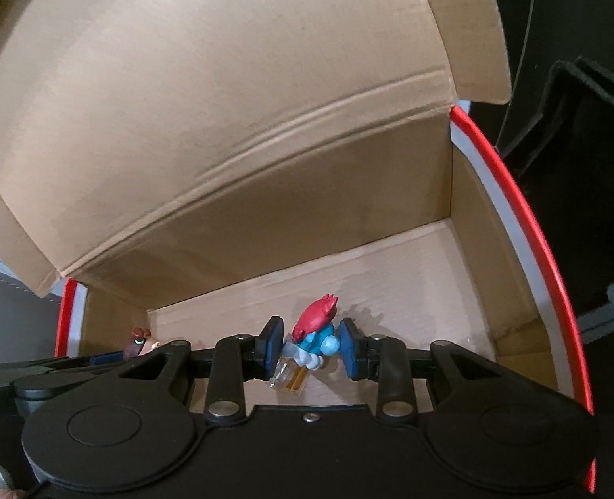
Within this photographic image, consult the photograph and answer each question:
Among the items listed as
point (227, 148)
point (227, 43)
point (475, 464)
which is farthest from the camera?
point (227, 148)

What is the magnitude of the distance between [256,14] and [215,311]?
0.747 feet

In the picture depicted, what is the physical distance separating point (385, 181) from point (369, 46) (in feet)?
0.249

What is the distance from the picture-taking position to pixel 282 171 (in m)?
0.139

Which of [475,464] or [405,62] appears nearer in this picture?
[475,464]

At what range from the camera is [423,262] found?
20.1 centimetres

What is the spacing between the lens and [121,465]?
0.032 metres

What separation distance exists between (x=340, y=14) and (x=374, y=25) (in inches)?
0.56

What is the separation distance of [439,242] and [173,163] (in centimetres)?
18.1

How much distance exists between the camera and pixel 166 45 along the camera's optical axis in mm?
94

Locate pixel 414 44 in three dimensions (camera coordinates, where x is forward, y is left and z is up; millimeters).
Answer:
(93, -44, 84)

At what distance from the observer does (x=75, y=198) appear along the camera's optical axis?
0.472ft

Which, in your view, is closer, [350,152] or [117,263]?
[350,152]

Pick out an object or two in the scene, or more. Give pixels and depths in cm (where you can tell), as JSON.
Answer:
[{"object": "red cap", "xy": [316, 314]}, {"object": "box lid", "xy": [224, 110], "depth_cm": 11.6}]

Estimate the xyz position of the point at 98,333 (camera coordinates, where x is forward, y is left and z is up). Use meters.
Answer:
(0.203, 0.182, -0.073)

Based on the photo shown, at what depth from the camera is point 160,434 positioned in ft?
0.142

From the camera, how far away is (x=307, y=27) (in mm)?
92

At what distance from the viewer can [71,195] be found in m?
0.142
